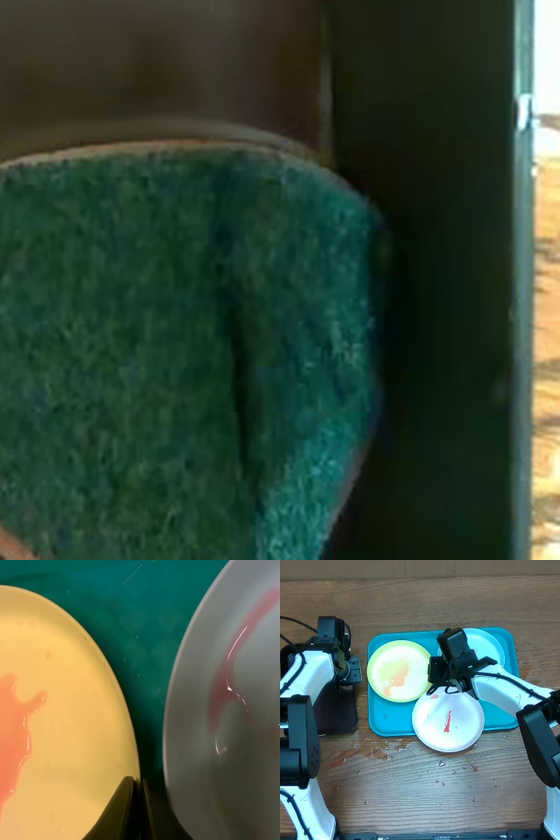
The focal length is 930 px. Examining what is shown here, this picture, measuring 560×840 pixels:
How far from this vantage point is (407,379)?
90 millimetres

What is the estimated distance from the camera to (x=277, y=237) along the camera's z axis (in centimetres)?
8.0

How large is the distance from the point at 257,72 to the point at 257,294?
0.073 feet

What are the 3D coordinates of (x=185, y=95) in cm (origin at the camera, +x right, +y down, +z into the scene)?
(-0.9, -1.7, 8.7)

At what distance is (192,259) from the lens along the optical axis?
0.080 metres

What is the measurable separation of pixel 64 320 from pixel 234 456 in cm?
1.9

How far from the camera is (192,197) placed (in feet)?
0.263

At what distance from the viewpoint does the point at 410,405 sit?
0.090m

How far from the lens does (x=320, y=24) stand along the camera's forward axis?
0.087 m

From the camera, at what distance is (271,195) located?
81 millimetres

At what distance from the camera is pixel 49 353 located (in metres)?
0.080

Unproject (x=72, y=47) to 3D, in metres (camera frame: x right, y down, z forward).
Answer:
(-0.019, -0.022, 0.086)

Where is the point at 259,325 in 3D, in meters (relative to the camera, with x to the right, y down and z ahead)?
(-0.002, 0.004, 0.079)

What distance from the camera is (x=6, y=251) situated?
80mm
